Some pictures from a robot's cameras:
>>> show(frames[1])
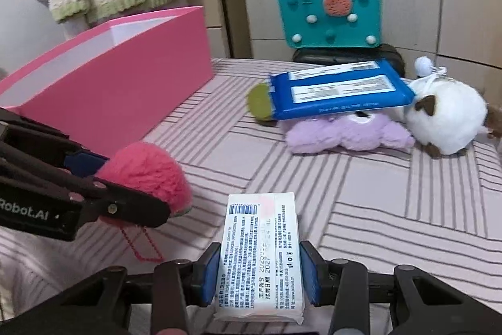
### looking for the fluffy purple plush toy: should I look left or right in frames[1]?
right

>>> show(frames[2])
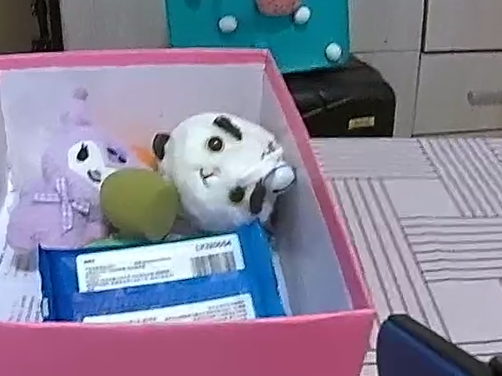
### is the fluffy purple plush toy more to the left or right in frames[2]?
left

